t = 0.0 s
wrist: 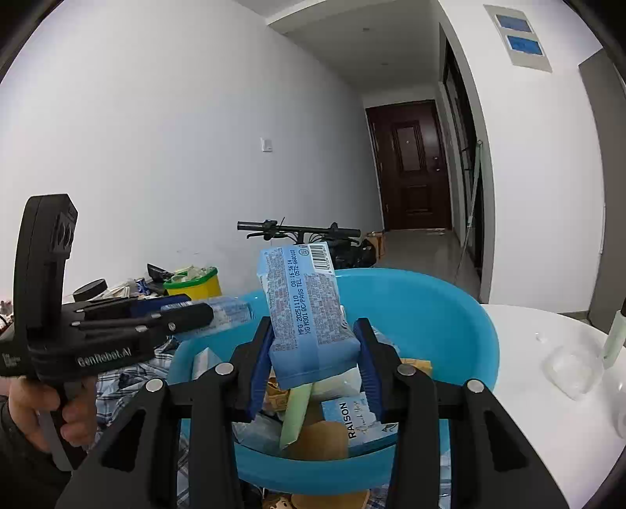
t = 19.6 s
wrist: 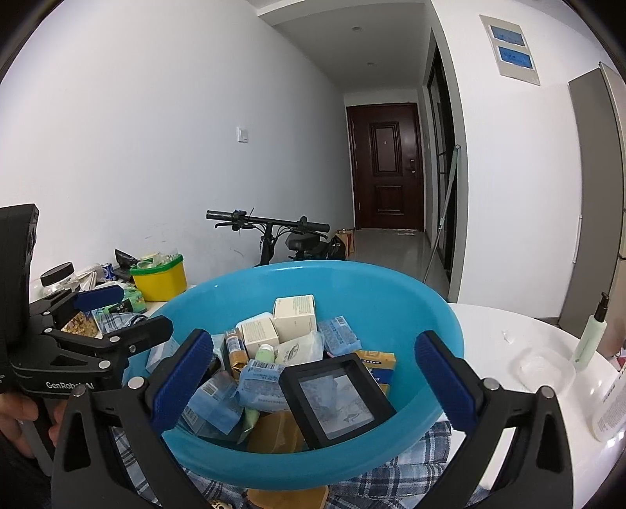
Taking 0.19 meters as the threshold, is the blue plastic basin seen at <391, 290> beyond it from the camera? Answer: Yep
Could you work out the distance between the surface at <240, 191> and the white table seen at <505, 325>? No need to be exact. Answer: 1.3 meters
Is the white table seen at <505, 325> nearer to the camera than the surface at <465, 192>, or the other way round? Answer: The white table seen at <505, 325>
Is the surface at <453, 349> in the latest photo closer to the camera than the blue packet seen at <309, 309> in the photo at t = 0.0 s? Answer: Nope
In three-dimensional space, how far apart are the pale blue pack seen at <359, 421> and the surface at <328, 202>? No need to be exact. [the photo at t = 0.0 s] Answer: 2.0 meters
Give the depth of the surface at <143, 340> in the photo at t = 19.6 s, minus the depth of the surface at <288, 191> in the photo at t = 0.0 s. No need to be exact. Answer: -1.4 meters
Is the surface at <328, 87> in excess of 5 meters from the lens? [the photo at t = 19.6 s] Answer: Nope
